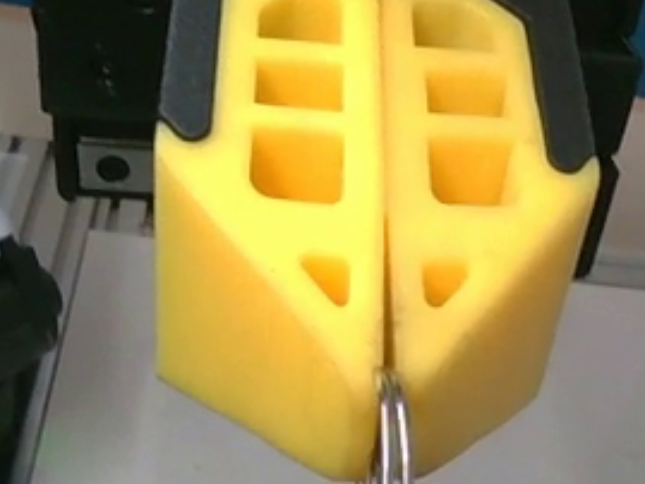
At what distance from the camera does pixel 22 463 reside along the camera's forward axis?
57.3cm

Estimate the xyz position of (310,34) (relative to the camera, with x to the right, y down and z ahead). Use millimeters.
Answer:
(-1, -27, 121)

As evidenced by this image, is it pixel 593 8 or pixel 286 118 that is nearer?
pixel 286 118

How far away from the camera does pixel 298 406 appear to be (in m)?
0.094

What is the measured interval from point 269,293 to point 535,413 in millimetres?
618

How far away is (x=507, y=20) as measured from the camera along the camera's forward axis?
121 millimetres

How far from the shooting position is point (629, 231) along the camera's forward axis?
2.986 feet

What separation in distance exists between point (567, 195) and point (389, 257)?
0.022 metres

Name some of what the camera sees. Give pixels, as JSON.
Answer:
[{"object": "keyring", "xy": [389, 446]}]

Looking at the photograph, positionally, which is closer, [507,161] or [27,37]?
[507,161]

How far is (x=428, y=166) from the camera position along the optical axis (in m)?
0.104

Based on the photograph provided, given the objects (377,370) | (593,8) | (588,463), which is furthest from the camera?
(588,463)

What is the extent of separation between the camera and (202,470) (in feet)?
1.941

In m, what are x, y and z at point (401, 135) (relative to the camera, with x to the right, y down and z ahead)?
(0.009, -0.012, 0.106)

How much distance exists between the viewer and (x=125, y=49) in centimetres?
15.0

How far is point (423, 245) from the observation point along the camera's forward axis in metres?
0.097

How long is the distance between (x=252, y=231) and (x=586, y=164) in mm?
40

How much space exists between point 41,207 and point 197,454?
0.847ft
